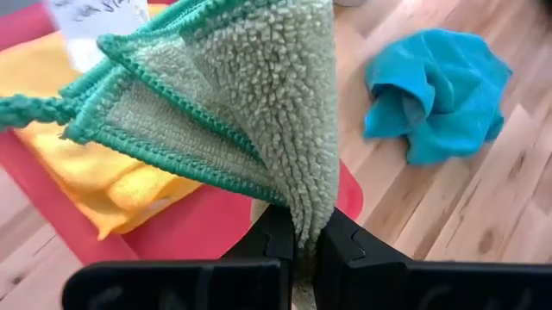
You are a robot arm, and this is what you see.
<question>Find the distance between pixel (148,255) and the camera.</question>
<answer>9.5in</answer>
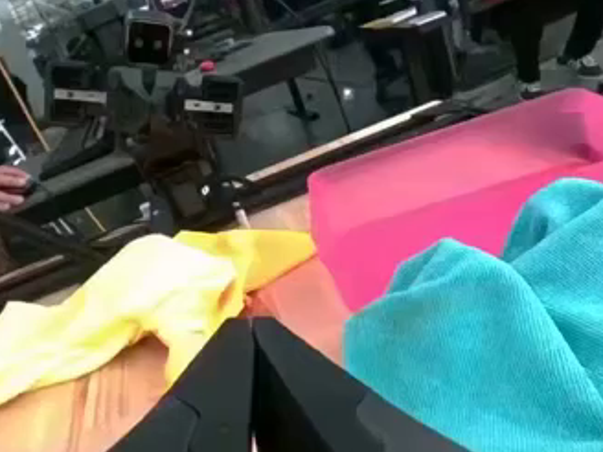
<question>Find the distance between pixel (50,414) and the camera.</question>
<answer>18.2in</answer>
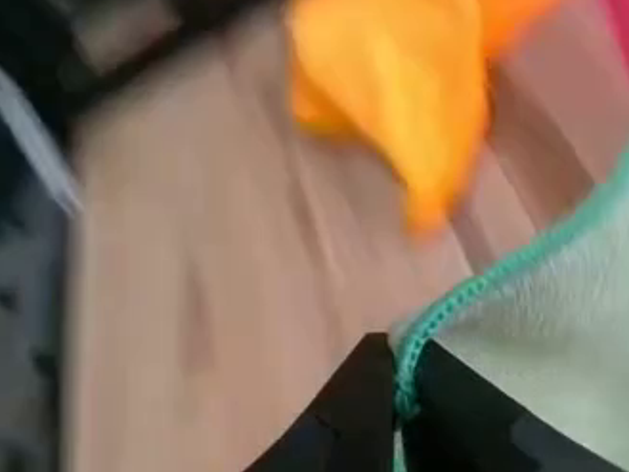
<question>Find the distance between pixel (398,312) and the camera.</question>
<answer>14.9in</answer>
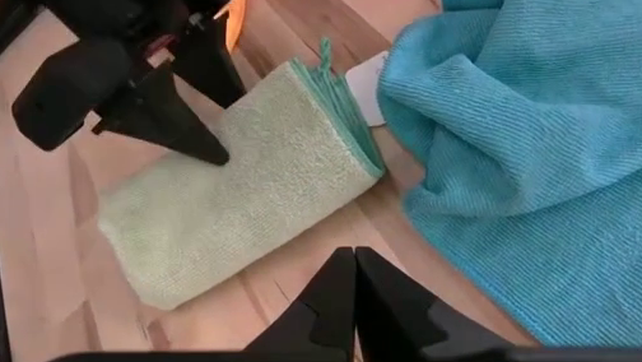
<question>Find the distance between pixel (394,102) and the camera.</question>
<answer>9.2in</answer>
